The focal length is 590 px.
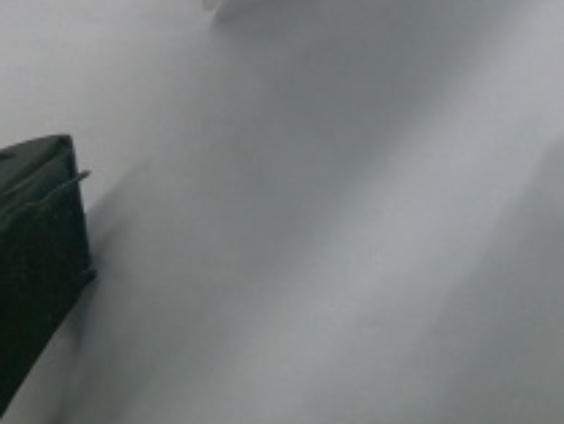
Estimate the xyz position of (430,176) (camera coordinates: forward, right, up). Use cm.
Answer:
(10.5, 2.7, 0.6)

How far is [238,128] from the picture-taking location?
109 millimetres

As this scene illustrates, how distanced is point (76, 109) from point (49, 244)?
40 mm

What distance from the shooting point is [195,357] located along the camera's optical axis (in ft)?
0.310

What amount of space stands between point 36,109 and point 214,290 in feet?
0.163

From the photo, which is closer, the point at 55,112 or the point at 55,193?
the point at 55,193

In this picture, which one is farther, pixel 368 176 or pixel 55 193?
pixel 368 176

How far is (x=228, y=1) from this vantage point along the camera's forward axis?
0.395 feet

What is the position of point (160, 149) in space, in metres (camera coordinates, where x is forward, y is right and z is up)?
(0.108, -0.022, 0.011)

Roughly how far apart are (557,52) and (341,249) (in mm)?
61

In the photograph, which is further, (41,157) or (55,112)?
(55,112)

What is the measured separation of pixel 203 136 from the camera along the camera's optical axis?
10.9cm

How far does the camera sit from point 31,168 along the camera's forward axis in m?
0.078

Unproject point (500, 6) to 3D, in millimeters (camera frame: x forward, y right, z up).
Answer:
(118, 46, 43)

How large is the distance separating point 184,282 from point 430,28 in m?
0.070

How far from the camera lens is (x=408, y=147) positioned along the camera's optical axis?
0.107m

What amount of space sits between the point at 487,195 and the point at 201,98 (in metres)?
0.056

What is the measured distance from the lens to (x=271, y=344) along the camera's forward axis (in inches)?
3.74

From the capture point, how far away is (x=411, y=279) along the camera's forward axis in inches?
3.85

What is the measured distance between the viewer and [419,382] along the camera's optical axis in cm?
9.2
